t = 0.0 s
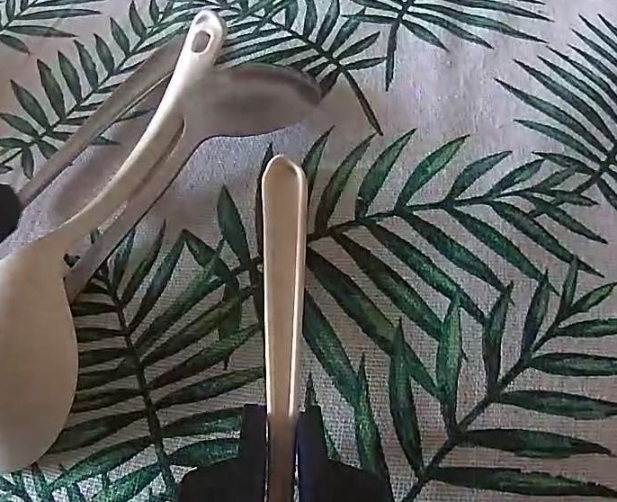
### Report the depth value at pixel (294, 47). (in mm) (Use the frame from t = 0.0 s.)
Estimated at 208mm.

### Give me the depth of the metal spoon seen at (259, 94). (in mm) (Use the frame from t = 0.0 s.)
Close to 195mm.

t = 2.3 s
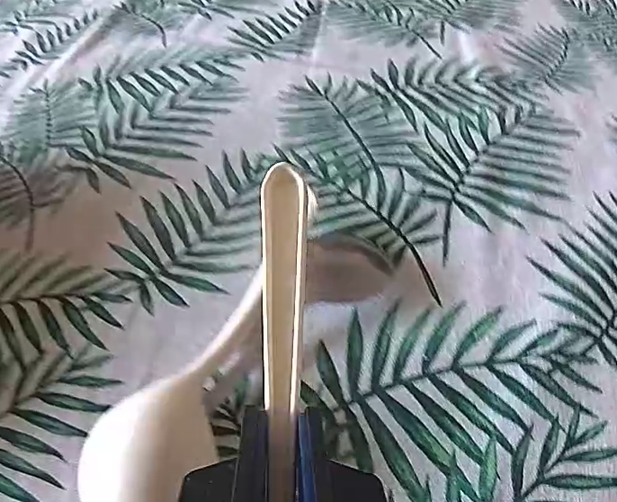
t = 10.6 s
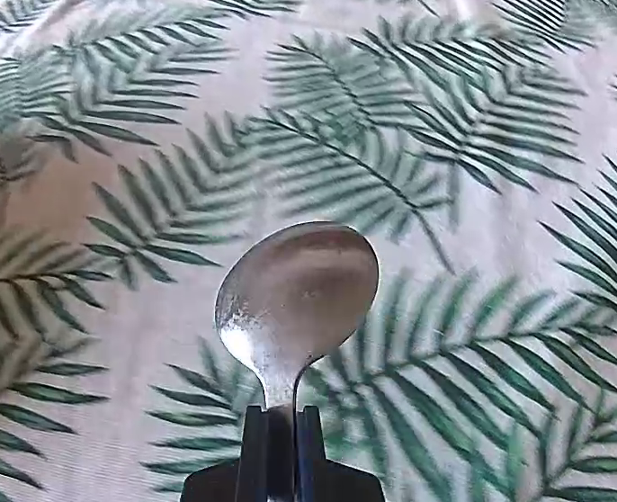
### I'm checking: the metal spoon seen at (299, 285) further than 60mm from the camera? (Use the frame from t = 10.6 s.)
yes

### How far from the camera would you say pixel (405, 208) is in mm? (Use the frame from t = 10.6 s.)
Its depth is about 237mm.

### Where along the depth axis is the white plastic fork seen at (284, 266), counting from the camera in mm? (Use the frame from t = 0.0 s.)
The white plastic fork seen at (284, 266) sits about 150mm away.

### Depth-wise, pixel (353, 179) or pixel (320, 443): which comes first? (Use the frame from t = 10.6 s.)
pixel (320, 443)

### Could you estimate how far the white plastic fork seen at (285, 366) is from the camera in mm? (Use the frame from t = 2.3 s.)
Somewhere near 130mm.

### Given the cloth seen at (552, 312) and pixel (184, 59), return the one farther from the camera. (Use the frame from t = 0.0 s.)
Probably pixel (184, 59).

